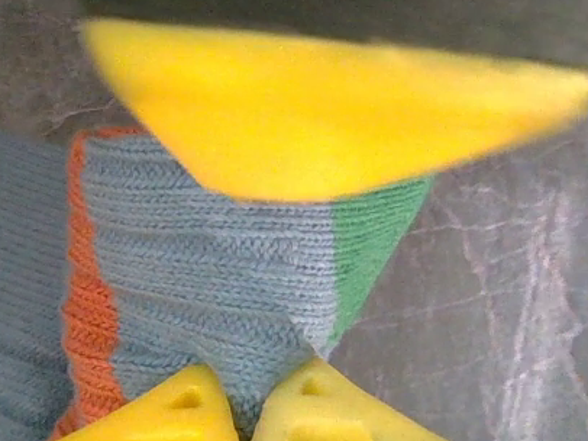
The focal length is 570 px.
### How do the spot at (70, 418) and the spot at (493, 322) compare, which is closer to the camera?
The spot at (70, 418)

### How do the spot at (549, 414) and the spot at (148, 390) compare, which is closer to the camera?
The spot at (148, 390)

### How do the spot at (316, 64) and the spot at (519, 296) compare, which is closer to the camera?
The spot at (316, 64)

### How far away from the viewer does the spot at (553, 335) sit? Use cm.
13.9 centimetres

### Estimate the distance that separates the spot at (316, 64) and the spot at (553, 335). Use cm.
12.5 centimetres

